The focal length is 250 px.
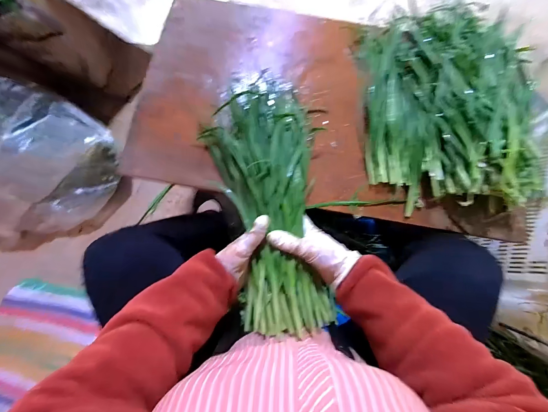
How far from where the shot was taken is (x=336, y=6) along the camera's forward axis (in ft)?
3.314

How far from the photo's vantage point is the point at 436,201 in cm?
46.7

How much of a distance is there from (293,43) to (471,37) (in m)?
0.347

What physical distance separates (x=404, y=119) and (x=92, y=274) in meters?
0.576

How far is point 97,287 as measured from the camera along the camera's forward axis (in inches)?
14.25

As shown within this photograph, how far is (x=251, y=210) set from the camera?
378 millimetres

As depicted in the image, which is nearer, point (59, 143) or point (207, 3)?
point (207, 3)

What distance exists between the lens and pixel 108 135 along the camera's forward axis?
73.1 cm

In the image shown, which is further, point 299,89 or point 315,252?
point 299,89

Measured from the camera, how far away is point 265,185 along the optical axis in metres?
0.377

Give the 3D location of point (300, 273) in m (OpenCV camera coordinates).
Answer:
(0.039, 0.098, 0.369)

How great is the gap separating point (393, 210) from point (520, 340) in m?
0.373

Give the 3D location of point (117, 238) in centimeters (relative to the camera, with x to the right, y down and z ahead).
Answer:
(-23.7, 4.9, 38.2)

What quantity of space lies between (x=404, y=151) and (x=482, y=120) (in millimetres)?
124

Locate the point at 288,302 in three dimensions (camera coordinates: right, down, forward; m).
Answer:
(0.020, 0.133, 0.351)

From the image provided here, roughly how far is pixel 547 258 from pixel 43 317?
125.8cm

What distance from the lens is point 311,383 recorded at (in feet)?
0.675

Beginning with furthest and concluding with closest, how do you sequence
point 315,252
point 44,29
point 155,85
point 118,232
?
1. point 44,29
2. point 155,85
3. point 118,232
4. point 315,252

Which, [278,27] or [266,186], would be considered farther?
[278,27]

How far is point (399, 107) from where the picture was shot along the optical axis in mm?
469

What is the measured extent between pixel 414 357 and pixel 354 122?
1.275ft

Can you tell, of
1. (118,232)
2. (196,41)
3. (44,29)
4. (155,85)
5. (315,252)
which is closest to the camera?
(315,252)

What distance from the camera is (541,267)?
0.520 m
